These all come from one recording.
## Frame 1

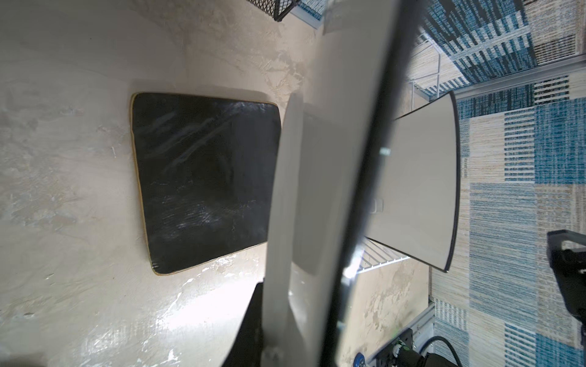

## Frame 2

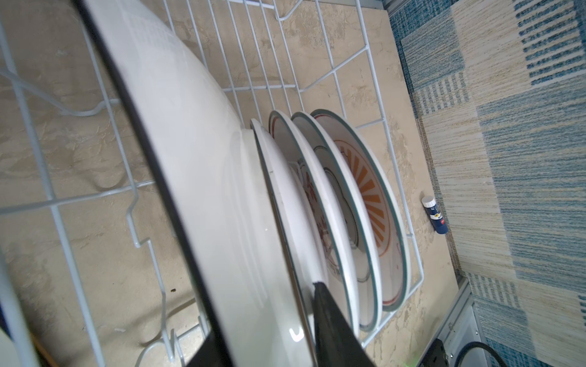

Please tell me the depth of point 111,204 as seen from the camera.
About 20.6 cm from the camera.
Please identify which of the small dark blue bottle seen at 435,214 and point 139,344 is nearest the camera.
Point 139,344 is closer to the camera.
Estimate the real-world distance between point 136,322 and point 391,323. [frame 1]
The distance is about 65.4 cm.
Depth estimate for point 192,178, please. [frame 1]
Roughly 26.8 cm.
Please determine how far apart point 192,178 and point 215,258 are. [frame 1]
The distance is about 10.8 cm.
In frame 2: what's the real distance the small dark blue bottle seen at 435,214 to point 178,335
It comes to 55.3 cm.
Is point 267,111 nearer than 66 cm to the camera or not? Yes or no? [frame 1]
Yes
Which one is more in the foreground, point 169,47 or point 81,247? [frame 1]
It's point 81,247.
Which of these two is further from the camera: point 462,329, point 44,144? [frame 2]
Farther: point 462,329
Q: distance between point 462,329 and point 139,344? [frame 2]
Straight line: 73.5 cm.
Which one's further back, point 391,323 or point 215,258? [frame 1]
Point 391,323 is farther.
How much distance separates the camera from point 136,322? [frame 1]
Approximately 24.3 cm.
